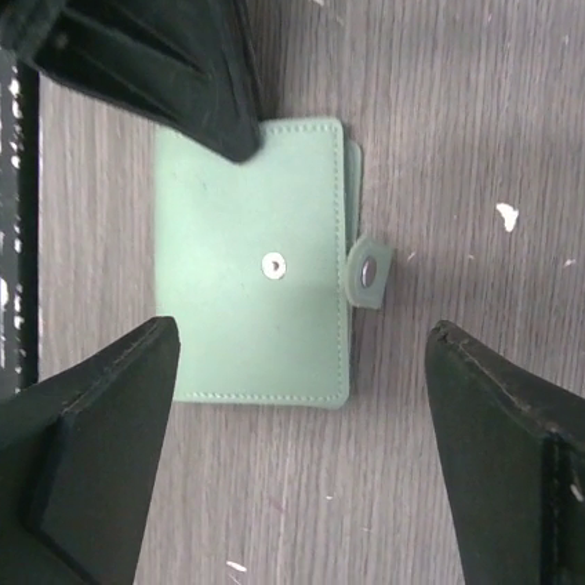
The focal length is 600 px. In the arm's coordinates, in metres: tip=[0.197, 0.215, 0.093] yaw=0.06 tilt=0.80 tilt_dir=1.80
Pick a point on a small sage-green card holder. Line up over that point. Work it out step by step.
Small sage-green card holder: at (265, 266)
Where the gripper would land: (331, 295)
Offset right in the picture ≈ -0.024 m
Offset up in the picture ≈ 0.009 m
Picture right, in the arm's axes = (cos(yaw), sin(yaw)) = (cos(0.06), sin(0.06)) = (0.998, 0.060)
Picture up, in the arm's axes = (-sin(yaw), cos(yaw)) = (-0.060, 0.998)
Move = offset right · picture right + offset up · picture up = -0.024 · (0.998, 0.060) + 0.009 · (-0.060, 0.998) = (-0.024, 0.008) m
Target = tip + move = (0.197, 0.215) + (-0.024, 0.008) = (0.173, 0.223) m
Length of the move = √((-0.024)² + 0.008²) = 0.025 m
Lined up before moving (within 0.02 m)? 0.025 ≥ 0.02, so no
